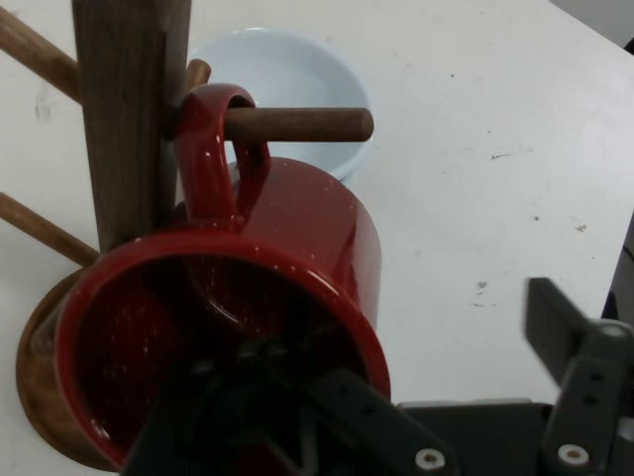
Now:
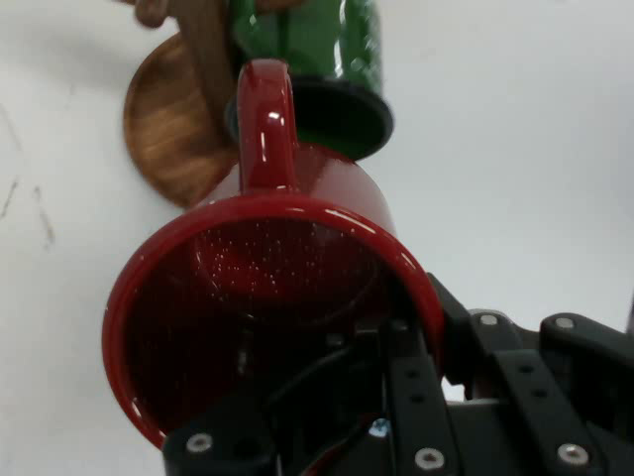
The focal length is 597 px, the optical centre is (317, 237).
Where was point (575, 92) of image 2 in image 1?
[474, 398]
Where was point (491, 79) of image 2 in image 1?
[401, 368]
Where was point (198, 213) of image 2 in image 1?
moved
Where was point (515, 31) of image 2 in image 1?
[429, 326]
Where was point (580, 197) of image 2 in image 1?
out of view
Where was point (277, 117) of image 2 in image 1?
moved
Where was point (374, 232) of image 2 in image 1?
moved
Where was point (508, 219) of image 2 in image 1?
out of view
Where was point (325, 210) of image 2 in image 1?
moved
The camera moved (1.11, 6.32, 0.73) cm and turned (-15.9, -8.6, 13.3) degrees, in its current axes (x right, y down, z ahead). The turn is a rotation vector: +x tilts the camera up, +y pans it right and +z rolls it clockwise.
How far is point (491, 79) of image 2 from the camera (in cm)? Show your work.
In image 1: (401, 368)
Lens distortion: small
Corrected for the turn = (401, 368) rotated by (15.9, 8.6, -13.3) degrees = (502, 169)
Shift in y = 169 − 79 = 90 px
Pixels from centre = 169 − 237 = -68 px
Depth = (focal length × move down − pixels from centre × move ahead) ÷ shift = (597 × 6.32 − (-68) × 0.73) ÷ 90 = (3773.04 − (-49.64)) ÷ 90 = 3822.68 ÷ 90 = 42.5 cm
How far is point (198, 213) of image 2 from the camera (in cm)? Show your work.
In image 1: it moved, so can't triangulate
Depth by eye ≈ 14.5 cm
